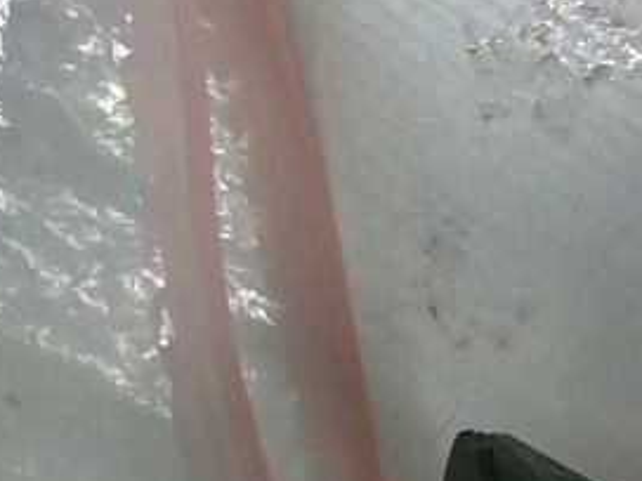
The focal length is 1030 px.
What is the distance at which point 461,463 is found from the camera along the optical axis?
0.151 m

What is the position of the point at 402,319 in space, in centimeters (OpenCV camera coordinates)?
(1.5, 1.5, 19.4)

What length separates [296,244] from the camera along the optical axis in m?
0.199

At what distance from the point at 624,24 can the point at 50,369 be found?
0.430ft

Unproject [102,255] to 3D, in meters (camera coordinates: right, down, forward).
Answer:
(-0.046, 0.003, 0.211)

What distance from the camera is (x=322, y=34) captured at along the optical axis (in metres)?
0.195

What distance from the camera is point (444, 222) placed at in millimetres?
190

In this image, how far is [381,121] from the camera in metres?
0.193

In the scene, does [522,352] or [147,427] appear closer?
[522,352]

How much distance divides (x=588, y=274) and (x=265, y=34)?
0.074 meters

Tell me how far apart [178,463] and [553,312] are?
0.081m

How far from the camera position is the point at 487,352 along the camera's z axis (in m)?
0.189

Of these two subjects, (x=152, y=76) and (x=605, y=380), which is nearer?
(x=605, y=380)

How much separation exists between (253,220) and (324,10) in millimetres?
41

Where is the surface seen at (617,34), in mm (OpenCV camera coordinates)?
(48, -34, 180)

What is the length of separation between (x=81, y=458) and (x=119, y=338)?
0.095 feet

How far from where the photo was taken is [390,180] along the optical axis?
0.632 ft

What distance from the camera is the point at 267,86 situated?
199mm

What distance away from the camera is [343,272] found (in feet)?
0.644
